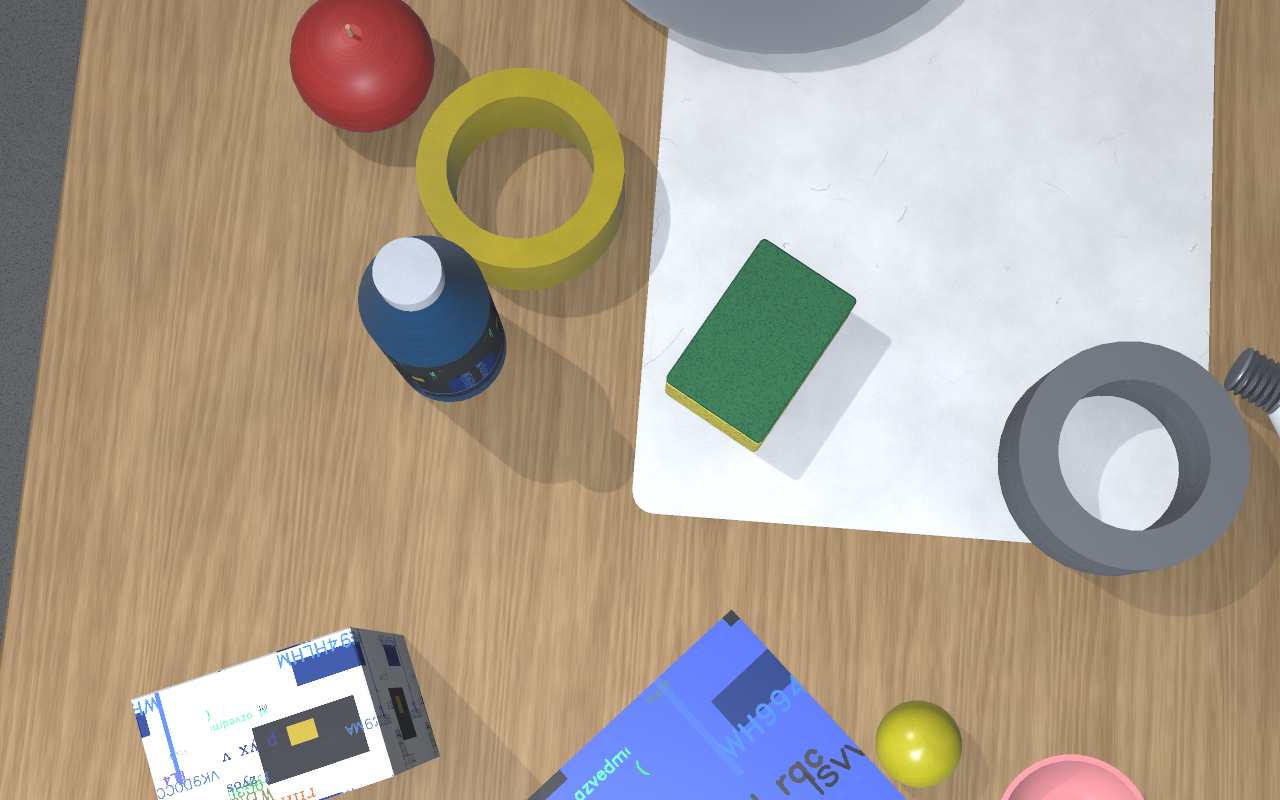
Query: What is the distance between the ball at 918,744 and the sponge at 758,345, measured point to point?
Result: 21.2 cm.
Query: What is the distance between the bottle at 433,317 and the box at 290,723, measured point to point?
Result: 18.6 cm.
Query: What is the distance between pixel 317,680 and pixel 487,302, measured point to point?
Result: 19.1 cm.
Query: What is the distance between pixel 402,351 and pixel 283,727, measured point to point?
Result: 17.6 cm.
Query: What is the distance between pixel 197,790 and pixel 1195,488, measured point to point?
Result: 50.1 cm.
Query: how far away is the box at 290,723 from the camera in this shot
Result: 66.8 cm.
